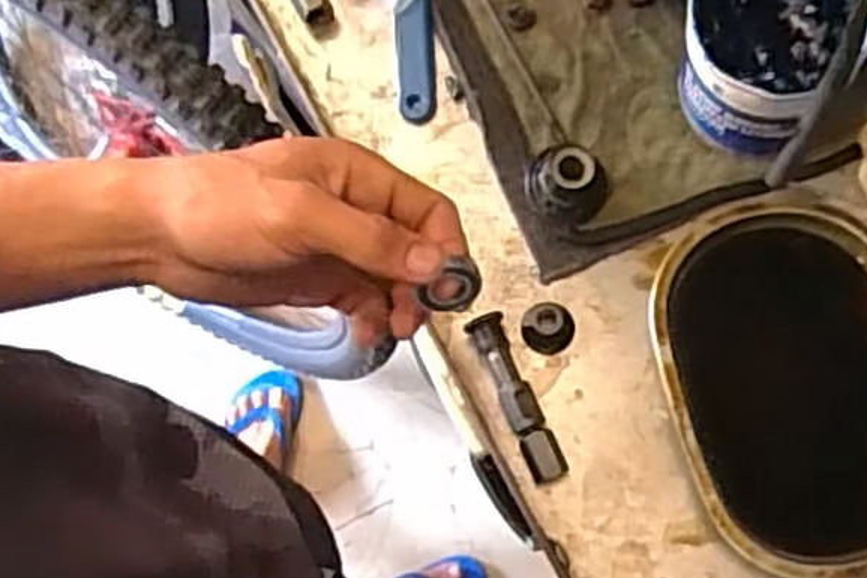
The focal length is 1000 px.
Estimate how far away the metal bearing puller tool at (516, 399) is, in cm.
58.2
